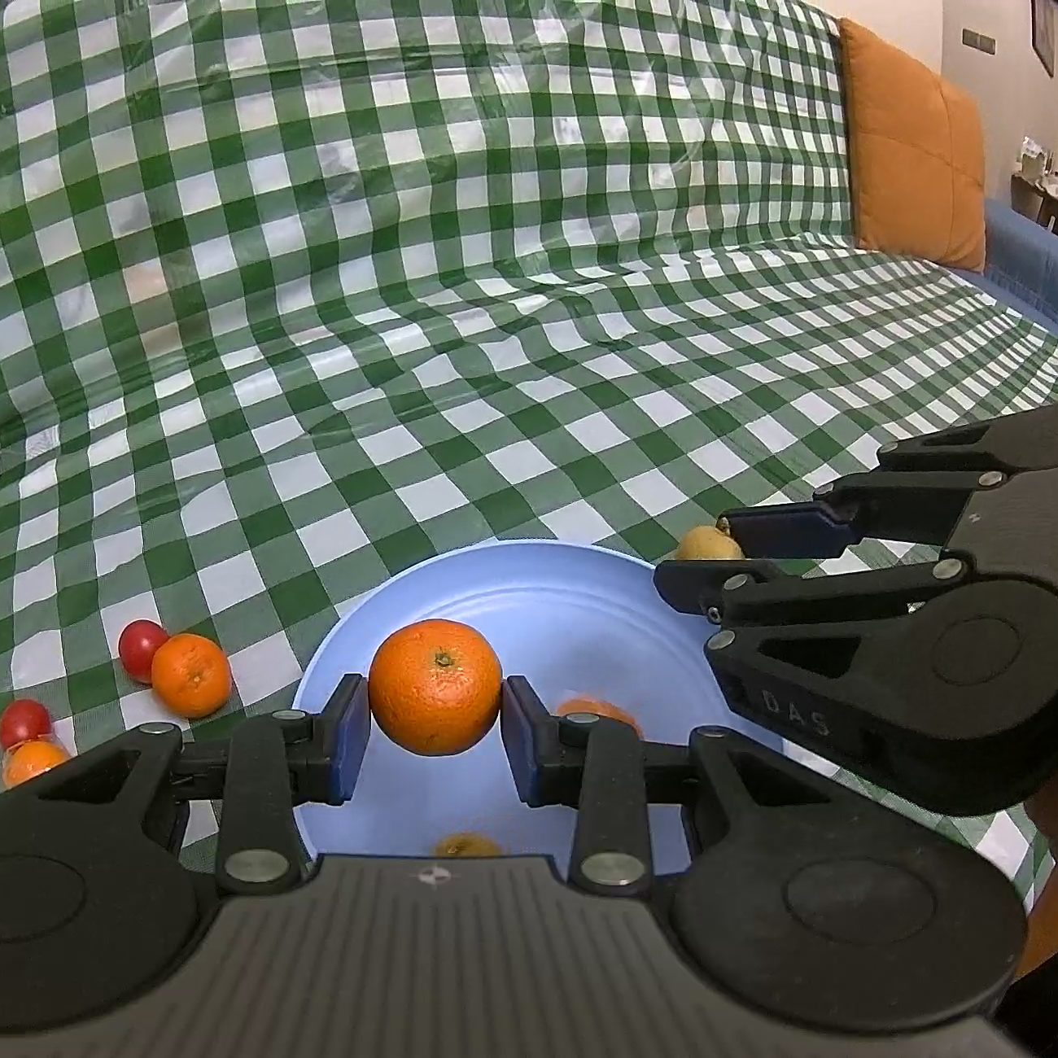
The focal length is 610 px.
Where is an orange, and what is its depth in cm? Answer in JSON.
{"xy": [435, 686], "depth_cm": 14.4}
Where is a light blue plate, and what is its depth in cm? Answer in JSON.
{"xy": [584, 602], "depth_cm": 28.5}
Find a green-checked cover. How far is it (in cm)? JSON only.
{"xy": [455, 325], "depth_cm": 48.2}
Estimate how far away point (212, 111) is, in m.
0.373
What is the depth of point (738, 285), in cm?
56.9
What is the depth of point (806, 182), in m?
0.663
